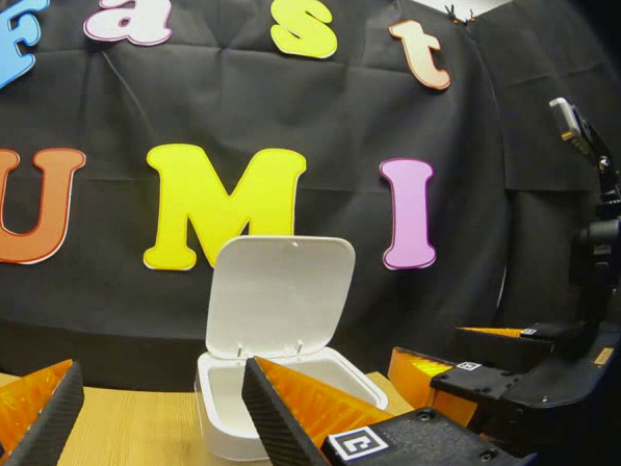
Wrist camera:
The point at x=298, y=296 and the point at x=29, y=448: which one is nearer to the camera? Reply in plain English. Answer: The point at x=29, y=448 is nearer.
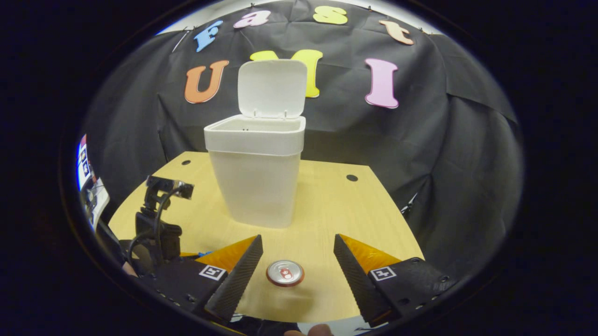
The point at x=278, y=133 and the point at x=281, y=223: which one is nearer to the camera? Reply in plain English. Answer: The point at x=278, y=133 is nearer.
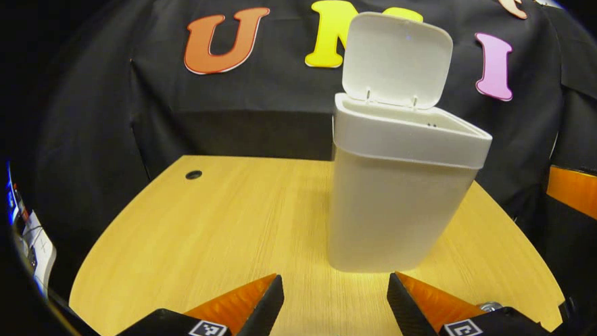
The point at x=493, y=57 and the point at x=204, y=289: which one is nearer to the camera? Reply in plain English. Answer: The point at x=204, y=289 is nearer.
